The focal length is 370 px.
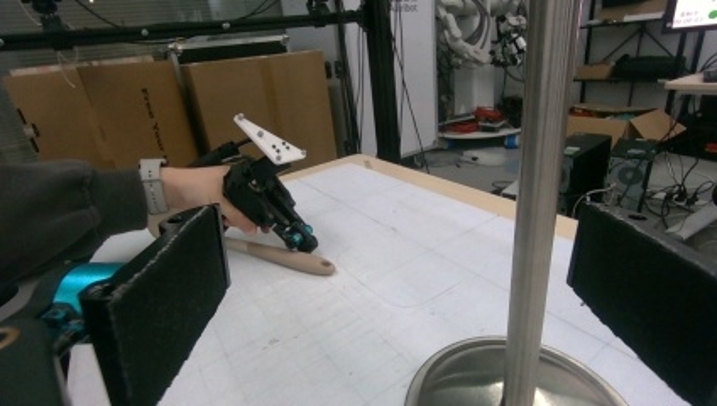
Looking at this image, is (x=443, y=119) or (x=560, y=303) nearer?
(x=560, y=303)

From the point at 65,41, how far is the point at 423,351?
138.5cm

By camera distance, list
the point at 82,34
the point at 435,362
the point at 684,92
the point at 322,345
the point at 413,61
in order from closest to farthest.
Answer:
the point at 435,362 → the point at 322,345 → the point at 82,34 → the point at 684,92 → the point at 413,61

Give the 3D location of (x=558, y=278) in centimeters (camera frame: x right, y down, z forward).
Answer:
(20.1, 7.6, 36.7)

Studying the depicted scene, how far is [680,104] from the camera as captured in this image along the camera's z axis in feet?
7.393

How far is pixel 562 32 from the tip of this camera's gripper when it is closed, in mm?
107

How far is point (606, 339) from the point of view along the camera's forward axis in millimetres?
290

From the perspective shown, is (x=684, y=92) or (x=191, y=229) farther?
(x=684, y=92)

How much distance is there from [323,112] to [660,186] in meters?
1.888

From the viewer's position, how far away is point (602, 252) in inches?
3.18

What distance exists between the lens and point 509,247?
0.429 meters

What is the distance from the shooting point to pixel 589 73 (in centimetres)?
295.9

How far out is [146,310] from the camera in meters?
0.063

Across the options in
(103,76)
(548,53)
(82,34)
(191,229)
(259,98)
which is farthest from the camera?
(259,98)

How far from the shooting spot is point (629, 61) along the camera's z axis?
2.671 metres

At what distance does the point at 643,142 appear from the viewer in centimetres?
161.7

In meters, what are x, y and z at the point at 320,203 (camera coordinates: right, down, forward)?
(-0.063, 0.002, 0.622)

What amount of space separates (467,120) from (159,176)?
318.4 centimetres

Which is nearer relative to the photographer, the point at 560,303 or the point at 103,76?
the point at 560,303

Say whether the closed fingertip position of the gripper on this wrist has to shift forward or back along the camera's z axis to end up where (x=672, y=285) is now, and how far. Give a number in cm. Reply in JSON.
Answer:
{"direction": "back", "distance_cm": 4.6}

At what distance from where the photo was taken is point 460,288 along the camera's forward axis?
14.68 inches

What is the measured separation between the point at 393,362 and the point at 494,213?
297 millimetres

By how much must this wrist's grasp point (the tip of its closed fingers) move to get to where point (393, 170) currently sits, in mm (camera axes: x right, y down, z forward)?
(62, -72, 634)

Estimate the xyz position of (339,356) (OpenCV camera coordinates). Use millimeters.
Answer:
(-16, 129, 309)

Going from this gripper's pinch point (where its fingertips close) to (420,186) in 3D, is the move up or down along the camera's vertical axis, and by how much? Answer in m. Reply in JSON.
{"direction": "up", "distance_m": 0.034}

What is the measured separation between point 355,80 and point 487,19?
1.761 metres

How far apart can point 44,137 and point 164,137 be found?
18.71 inches
